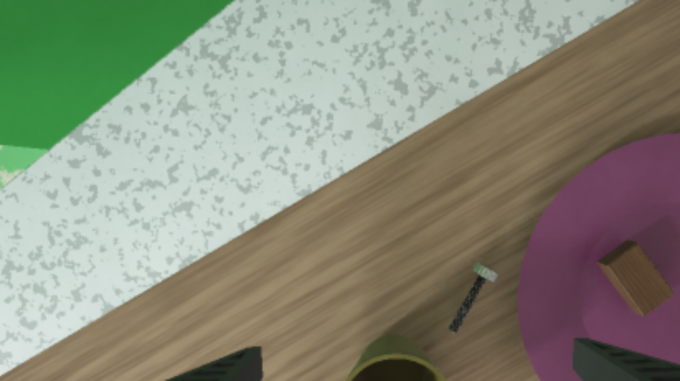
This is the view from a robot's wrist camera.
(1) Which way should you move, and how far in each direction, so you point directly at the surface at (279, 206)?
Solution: Correction is 0.09 metres to the left and 0.02 metres up.
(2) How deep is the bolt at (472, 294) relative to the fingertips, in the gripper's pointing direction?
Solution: It's 0.23 metres.
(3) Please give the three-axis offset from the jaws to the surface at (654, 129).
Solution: That's 0.20 metres to the right, 0.08 metres up and 0.24 metres forward.
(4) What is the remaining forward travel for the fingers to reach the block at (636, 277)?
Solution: The block at (636, 277) is 0.22 metres ahead.
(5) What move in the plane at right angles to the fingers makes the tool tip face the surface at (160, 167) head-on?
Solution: 0.18 metres to the left and 0.06 metres up to line up with the surface at (160, 167).
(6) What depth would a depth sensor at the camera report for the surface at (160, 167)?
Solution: 0.38 metres.
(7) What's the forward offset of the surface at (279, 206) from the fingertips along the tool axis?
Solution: About 0.25 metres along the axis.
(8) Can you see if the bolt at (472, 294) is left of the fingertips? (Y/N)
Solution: N
